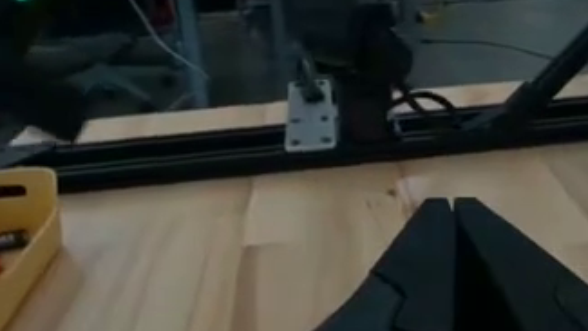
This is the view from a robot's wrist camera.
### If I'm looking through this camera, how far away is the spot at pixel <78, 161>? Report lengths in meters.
Roughly 0.631 m from the viewpoint.

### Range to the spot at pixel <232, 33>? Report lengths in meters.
It's about 3.799 m away.

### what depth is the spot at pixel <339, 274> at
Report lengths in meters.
The spot at pixel <339, 274> sits about 0.434 m away.

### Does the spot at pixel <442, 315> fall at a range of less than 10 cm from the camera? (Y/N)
Y.

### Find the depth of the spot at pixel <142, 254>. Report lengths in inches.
It's roughly 19.3 in from the lens.

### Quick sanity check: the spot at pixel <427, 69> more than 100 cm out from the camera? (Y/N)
Y.

